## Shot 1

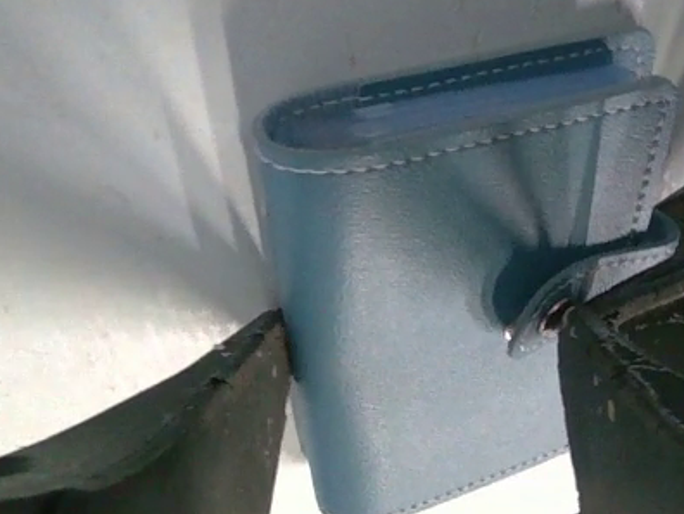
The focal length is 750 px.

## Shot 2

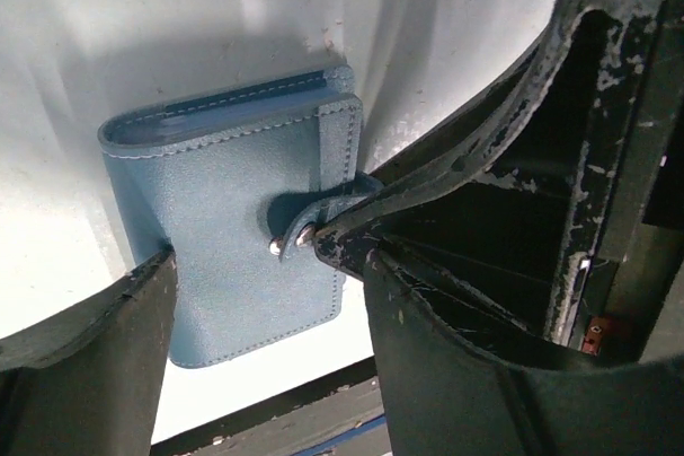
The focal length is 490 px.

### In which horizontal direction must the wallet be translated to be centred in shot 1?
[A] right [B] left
[B] left

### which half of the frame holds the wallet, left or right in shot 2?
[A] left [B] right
[A] left

